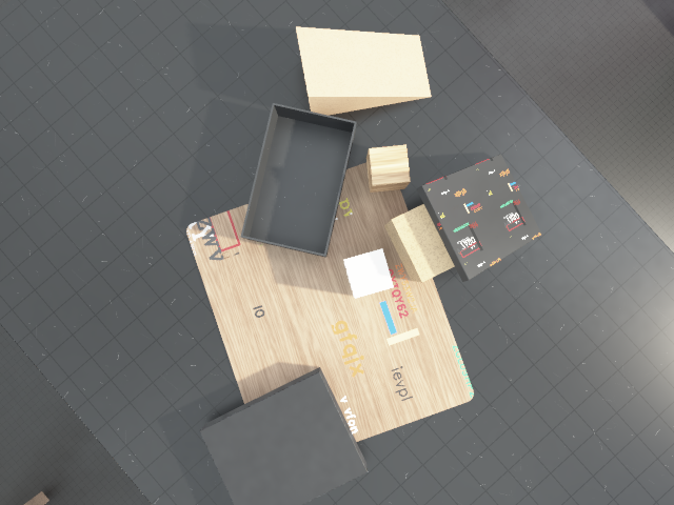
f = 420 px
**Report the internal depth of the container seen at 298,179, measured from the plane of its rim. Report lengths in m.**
0.037 metres

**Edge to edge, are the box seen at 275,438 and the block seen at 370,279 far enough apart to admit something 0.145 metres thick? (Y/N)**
N

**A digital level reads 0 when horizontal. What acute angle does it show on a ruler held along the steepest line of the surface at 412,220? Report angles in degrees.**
0 deg

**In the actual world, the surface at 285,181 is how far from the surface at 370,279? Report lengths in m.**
0.173 metres

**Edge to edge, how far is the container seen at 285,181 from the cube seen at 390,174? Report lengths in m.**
0.022 metres

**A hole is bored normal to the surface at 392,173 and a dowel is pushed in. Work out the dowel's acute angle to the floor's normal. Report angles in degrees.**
0 deg

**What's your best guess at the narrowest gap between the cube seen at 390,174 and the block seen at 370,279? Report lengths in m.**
0.077 metres

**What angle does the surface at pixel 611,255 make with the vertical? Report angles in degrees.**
90 deg

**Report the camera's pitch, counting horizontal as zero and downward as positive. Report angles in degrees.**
87 deg

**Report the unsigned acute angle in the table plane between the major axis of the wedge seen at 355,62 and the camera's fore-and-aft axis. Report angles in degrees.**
79 deg

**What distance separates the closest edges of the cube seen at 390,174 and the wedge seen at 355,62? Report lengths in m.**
0.067 metres

